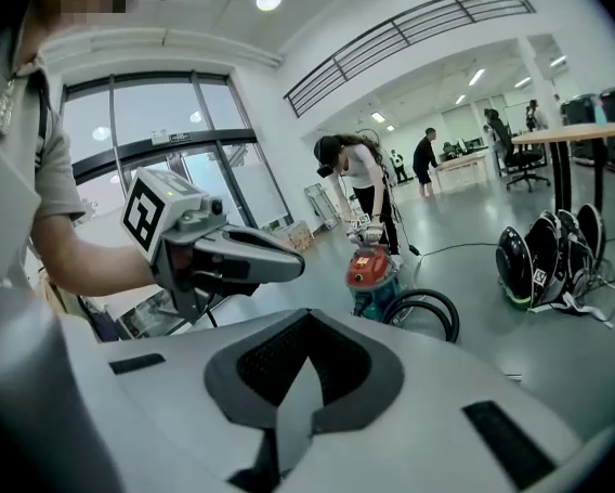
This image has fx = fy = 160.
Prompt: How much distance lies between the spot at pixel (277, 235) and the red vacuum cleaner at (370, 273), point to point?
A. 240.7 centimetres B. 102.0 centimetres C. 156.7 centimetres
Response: A

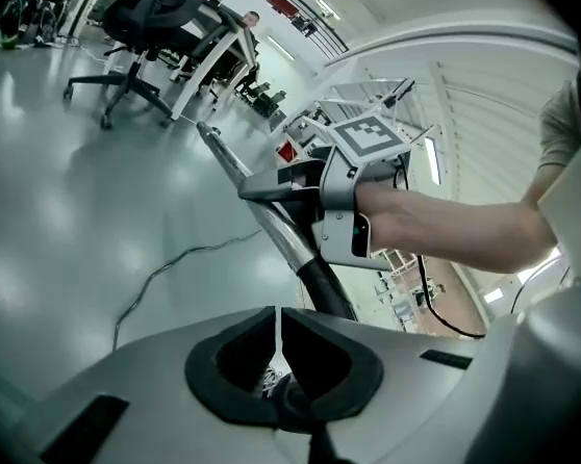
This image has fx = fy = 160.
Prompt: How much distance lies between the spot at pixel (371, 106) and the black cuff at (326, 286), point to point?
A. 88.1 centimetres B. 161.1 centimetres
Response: B

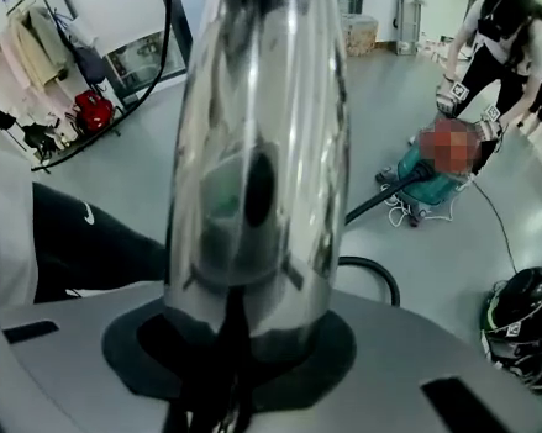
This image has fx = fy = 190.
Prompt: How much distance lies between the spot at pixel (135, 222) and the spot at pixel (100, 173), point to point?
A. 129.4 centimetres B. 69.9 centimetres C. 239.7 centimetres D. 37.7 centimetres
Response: B

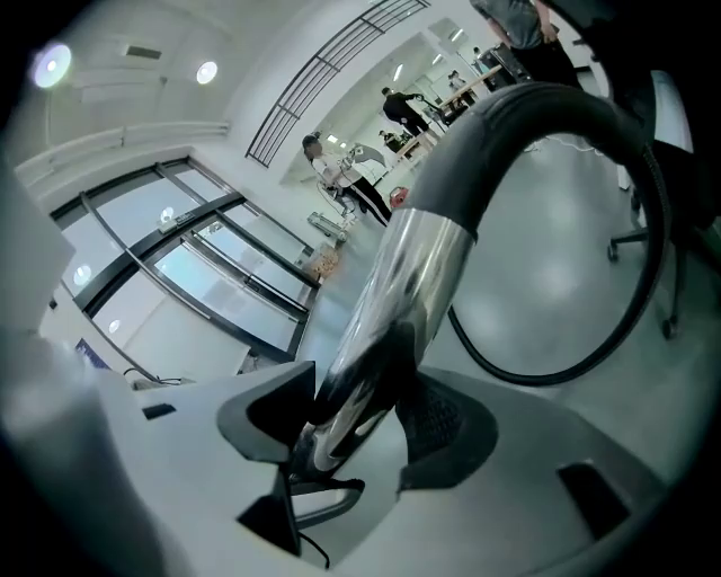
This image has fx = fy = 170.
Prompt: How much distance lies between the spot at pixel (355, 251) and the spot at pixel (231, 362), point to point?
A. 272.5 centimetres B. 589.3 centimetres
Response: A

